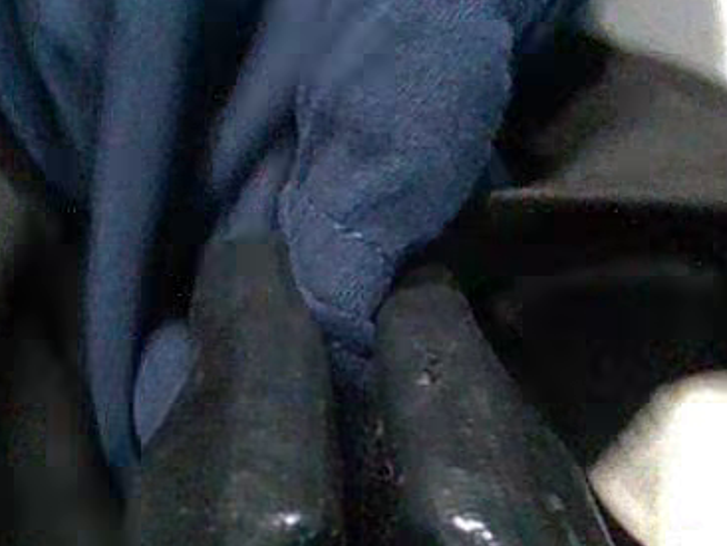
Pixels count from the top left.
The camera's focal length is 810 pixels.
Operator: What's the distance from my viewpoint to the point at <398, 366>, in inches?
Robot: 2.6 in
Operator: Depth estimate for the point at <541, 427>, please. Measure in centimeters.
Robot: 6.4 cm
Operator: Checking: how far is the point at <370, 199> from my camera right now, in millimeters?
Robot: 79 mm
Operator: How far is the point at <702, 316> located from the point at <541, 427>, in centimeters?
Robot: 4.8 cm
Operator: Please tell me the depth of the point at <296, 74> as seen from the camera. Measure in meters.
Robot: 0.090 m
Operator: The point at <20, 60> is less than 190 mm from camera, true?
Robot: yep
